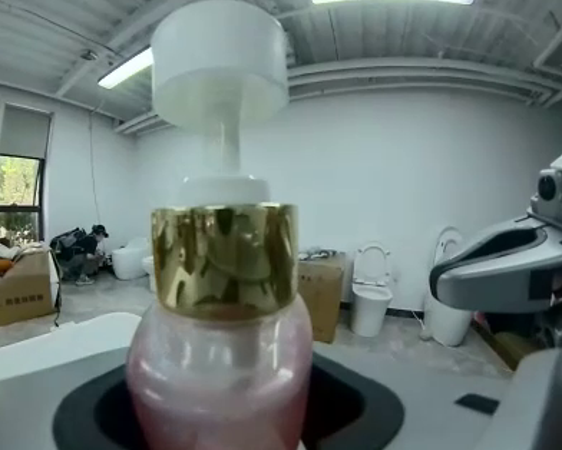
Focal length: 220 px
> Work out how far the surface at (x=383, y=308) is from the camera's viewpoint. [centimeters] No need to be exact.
Approximately 178cm.
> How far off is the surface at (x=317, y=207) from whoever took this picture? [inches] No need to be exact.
Approximately 97in.
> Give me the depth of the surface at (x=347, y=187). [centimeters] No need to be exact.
Approximately 238cm.
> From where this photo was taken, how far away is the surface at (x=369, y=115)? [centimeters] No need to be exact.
Approximately 231cm.
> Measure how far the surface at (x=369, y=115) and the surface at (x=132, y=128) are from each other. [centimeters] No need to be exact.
Approximately 343cm.
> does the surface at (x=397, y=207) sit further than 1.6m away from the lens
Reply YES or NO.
YES.
